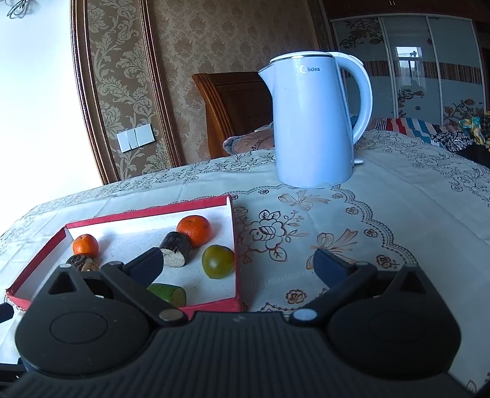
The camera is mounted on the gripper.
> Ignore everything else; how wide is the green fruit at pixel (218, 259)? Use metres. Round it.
0.03 metres.
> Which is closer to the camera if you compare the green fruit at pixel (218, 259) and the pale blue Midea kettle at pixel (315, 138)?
The green fruit.
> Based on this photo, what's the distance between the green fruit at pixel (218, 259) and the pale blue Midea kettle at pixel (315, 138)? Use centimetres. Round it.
25 centimetres.
